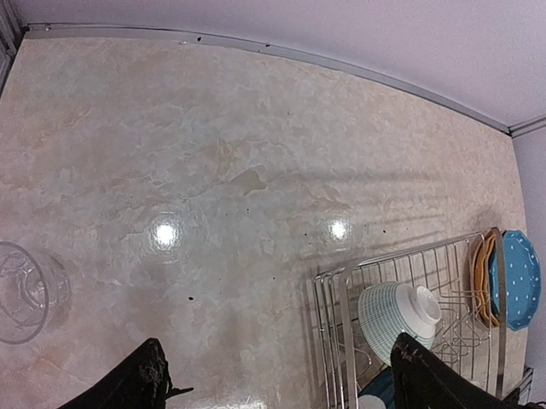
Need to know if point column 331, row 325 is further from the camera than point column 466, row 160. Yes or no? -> no
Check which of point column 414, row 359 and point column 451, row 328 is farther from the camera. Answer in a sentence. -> In terms of distance to the camera, between point column 414, row 359 and point column 451, row 328 the larger belongs to point column 451, row 328.
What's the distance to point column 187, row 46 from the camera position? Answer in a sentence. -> By my estimate, point column 187, row 46 is 0.352 metres from the camera.
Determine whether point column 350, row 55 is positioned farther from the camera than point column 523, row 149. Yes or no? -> no
